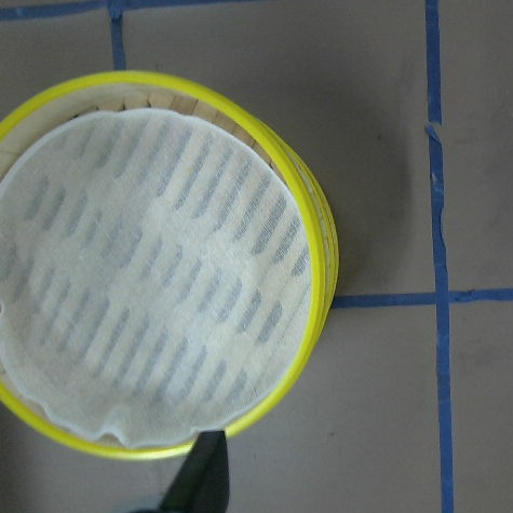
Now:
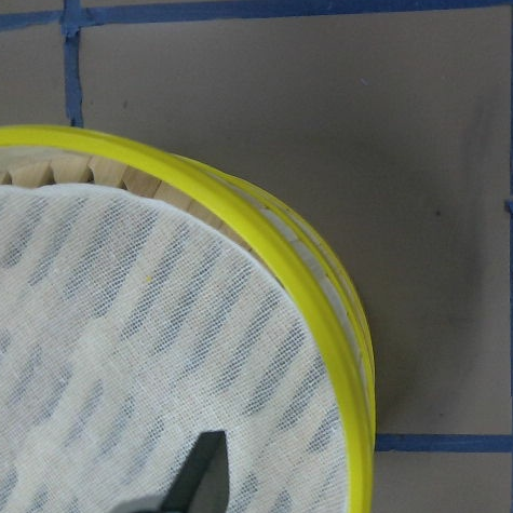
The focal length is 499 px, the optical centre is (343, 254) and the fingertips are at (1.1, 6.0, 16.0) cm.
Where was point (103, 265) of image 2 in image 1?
[160, 163]
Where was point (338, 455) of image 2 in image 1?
[309, 276]
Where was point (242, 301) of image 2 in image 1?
[247, 182]
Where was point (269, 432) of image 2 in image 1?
[267, 264]
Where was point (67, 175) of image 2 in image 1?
[134, 106]
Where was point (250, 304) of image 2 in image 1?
[252, 183]
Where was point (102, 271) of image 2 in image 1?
[159, 167]
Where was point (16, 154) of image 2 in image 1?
[102, 93]
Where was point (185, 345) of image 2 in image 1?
[213, 212]
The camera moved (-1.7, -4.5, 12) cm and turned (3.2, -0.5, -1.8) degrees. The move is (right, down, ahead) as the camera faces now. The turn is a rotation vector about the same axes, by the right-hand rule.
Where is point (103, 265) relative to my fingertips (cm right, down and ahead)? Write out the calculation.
Match in image 1: (160, 163)
Lens distortion: small
Without the rotation = (160, 163) rotated by (-3.2, 0.5, 1.8) degrees = (169, 186)
Shift in y = 186 − 265 = -79 px
Pixels from centre = 186 − 254 = -68 px
Depth = (focal length × move down − pixels from centre × move ahead) ÷ shift = (499 × (-4.5) − (-68) × 12) ÷ (-79) = (-2245.5 − (-816)) ÷ (-79) = -1429.5 ÷ (-79) = 18.1 cm
Right of the camera = (x − centre x) × depth ÷ focal length = (103 − 343) × 18.1 ÷ 499 = -8.7 cm
Down from the camera = (y − centre y) × depth ÷ focal length = (265 − 254) × 18.1 ÷ 499 = 0.4 cm
Offset = (right, down, depth) − fingertips = (-8.7, 0.4, 18.1) − (1.1, 6.0, 16.0) = (-9.8, -5.6, 2.1) cm
Is that point where the fingertips would close? no
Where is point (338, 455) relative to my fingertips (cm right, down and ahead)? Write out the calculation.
Match in image 1: (309, 276)
Lens distortion: small
Without the rotation = (309, 276) rotated by (-3.2, 0.5, 1.8) degrees = (312, 303)
Shift in y = 303 − 455 = -152 px
Pixels from centre = 303 − 254 = 49 px
Depth = (focal length × move down − pixels from centre × move ahead) ÷ shift = (499 × (-4.5) − 49 × 12) ÷ (-152) = (-2245.5 − 588) ÷ (-152) = -2833.5 ÷ (-152) = 18.6 cm
Right of the camera = (x − centre x) × depth ÷ focal length = (338 − 343) × 18.6 ÷ 499 = -0.2 cm
Down from the camera = (y − centre y) × depth ÷ focal length = (455 − 254) × 18.6 ÷ 499 = 7.5 cm
Offset = (right, down, depth) − fingertips = (-0.2, 7.5, 18.6) − (1.1, 6.0, 16.0) = (-1.3, 1.5, 2.6) cm
Is that point where the fingertips would close? no
